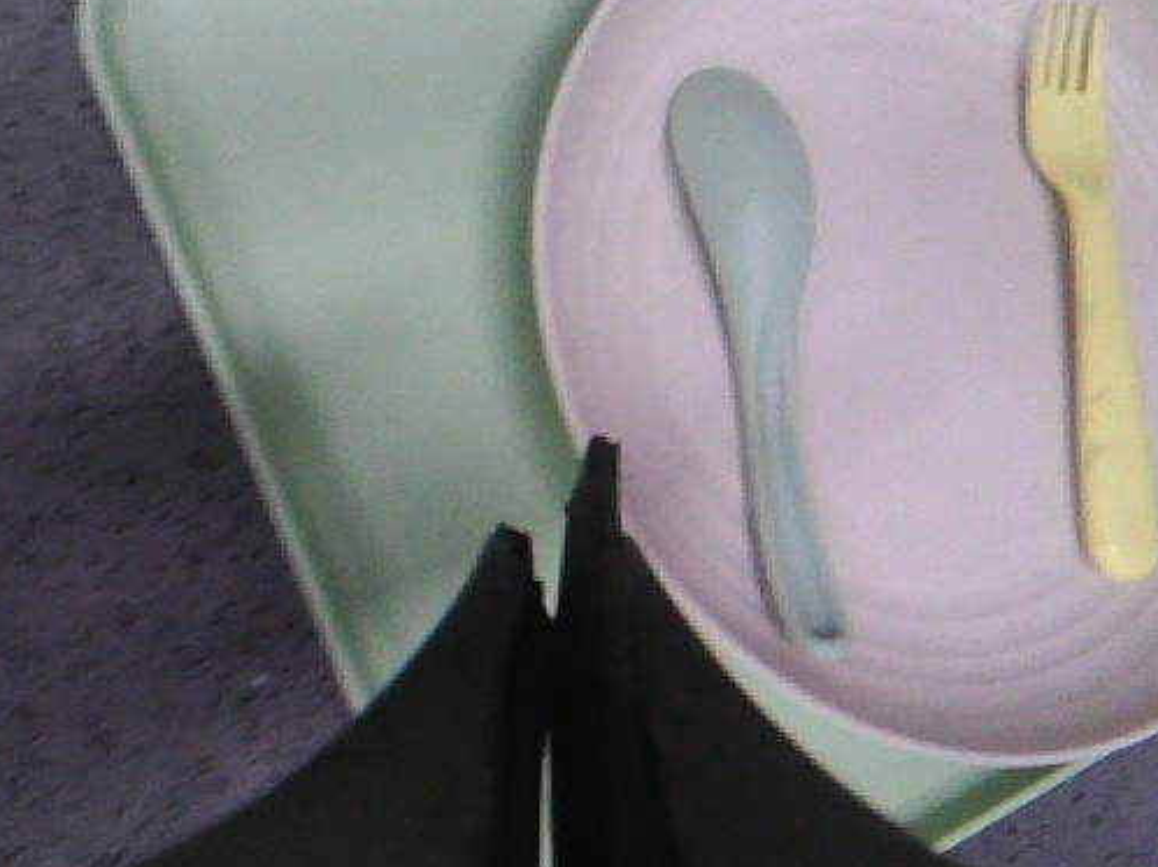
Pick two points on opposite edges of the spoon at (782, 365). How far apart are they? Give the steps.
True span ≈ 14.4 cm
Edges: (720, 68), (841, 646)
Span in the image = √((841 − 720)² + (646 − 68)²) = 591 px
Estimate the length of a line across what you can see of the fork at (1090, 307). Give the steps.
True span ≈ 15.9 cm
Edges: (1056, 2), (1121, 579)
Span in the image = √((1121 − 1056)² + (579 − 2)²) = 581 px
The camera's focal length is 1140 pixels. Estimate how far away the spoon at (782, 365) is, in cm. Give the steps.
Distance from the camera = focal length × true span ÷ span in the image = 1140 × 14.4 ÷ 591 = 27.8 cm
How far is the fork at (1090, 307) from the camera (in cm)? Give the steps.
Distance from the camera = focal length × true span ÷ span in the image = 1140 × 15.9 ÷ 581 = 31.2 cm
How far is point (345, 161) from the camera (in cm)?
25.9
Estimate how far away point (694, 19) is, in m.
0.277
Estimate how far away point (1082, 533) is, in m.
0.303
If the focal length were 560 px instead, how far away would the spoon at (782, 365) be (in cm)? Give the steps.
Distance from the camera = focal length × true span ÷ span in the image = 560 × 14.4 ÷ 591 = 13.6 cm
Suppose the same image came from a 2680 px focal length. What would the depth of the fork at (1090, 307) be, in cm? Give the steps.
Distance from the camera = focal length × true span ÷ span in the image = 2680 × 15.9 ÷ 581 = 73.3 cm
